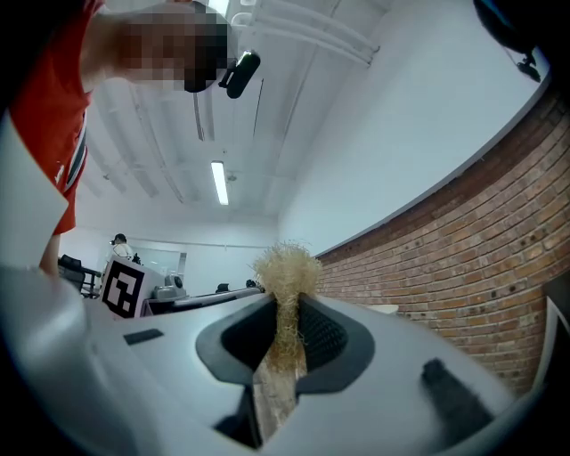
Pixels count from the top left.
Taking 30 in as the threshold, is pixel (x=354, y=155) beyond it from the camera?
Yes
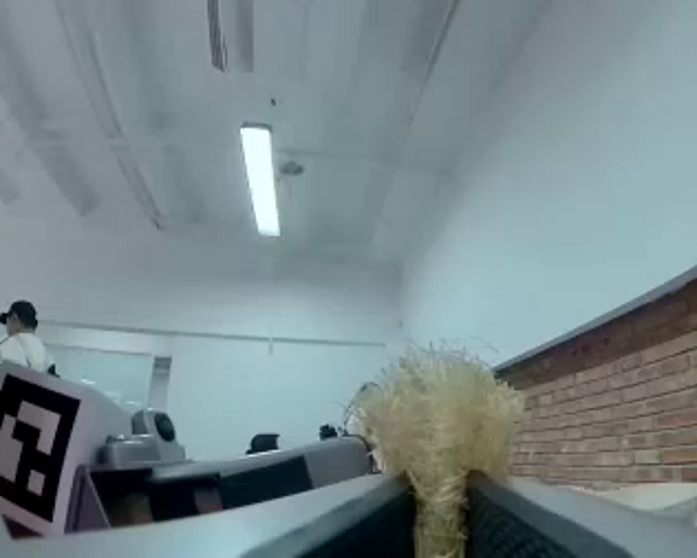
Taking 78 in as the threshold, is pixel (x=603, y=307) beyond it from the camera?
No
